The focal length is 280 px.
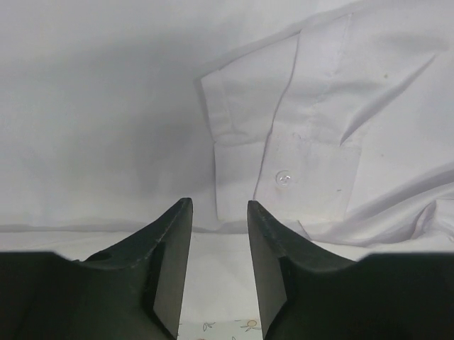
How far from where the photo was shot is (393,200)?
20.8cm

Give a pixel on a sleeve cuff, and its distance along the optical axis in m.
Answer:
[319, 178], 0.201 m

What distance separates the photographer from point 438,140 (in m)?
0.19

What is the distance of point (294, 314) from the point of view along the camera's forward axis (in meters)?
0.06

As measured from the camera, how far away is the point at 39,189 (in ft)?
0.67

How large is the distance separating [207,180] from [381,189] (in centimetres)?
12.9

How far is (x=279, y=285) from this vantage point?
6.9 centimetres

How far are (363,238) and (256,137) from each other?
0.12 metres

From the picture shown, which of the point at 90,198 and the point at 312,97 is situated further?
the point at 90,198

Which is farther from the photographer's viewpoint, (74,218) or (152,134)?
(74,218)

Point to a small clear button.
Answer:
[284,178]

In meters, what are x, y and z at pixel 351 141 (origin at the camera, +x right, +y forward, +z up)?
(0.089, 0.191, 0.021)

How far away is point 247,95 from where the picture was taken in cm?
17.9

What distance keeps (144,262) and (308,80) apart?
0.505ft

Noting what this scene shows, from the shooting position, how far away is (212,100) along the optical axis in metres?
0.18

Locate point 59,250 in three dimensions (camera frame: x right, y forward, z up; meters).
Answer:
(-0.133, 0.226, -0.064)

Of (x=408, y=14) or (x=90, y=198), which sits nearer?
(x=408, y=14)

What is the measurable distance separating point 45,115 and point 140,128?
0.06 metres

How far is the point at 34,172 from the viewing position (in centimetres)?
20.0
